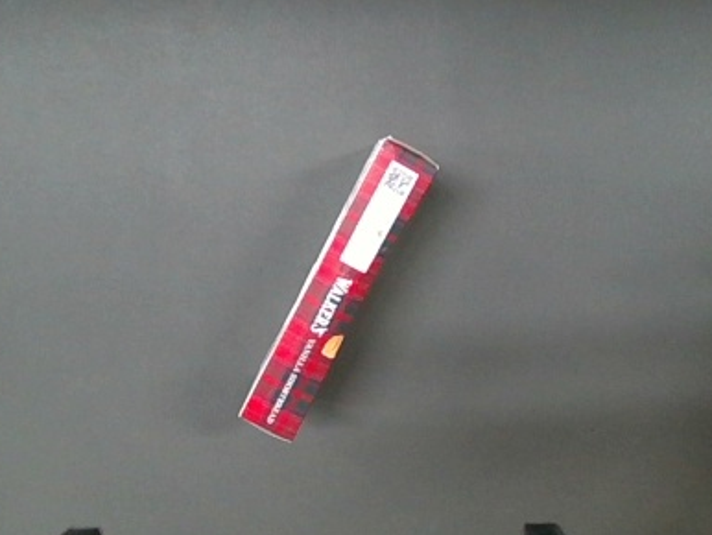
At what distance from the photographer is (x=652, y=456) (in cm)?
58.2

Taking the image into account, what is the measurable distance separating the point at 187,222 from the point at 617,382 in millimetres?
367

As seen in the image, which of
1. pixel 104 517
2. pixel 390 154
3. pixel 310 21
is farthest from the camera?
pixel 104 517

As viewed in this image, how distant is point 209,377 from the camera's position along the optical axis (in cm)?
57.3

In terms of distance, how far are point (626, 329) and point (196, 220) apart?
35.2cm

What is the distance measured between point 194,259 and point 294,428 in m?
0.16

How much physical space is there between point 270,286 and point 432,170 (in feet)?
0.54

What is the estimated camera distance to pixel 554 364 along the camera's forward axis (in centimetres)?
57.3

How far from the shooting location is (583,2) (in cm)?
54.4

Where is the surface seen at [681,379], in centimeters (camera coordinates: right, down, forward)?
(26.5, 9.1, 57.5)

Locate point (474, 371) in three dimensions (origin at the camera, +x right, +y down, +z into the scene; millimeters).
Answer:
(96, 84, 574)

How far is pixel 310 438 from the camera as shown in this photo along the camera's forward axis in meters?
0.58

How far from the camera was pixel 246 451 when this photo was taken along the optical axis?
0.58m

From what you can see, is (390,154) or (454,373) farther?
(454,373)

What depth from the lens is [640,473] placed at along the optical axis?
0.58 m

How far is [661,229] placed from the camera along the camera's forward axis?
0.56 meters

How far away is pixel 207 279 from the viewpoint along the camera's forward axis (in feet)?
1.85

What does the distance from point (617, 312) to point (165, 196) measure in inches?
14.48

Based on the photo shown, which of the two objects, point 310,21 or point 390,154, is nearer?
point 390,154

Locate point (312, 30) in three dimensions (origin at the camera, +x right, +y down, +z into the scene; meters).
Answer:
(-0.032, -0.177, 0.545)

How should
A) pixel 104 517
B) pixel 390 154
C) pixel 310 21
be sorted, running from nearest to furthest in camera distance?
1. pixel 390 154
2. pixel 310 21
3. pixel 104 517

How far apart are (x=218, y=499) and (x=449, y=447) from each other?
0.639 ft

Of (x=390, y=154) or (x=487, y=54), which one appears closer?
(x=390, y=154)
